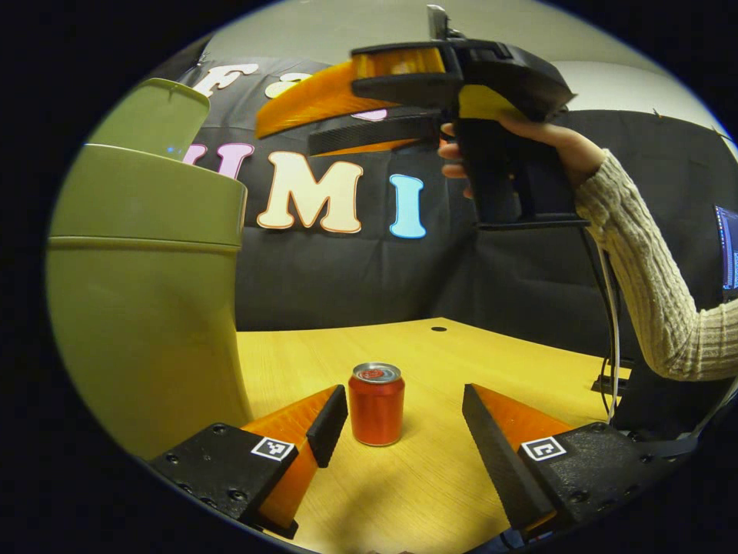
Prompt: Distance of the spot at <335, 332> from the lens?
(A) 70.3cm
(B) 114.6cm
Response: A

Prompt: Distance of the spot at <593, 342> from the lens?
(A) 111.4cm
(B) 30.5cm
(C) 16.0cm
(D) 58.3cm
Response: D

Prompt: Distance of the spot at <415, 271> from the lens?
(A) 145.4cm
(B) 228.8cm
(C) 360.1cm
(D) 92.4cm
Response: D

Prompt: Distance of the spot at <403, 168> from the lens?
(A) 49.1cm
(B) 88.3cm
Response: B

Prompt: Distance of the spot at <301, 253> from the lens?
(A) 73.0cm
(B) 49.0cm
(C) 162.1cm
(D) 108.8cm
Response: A

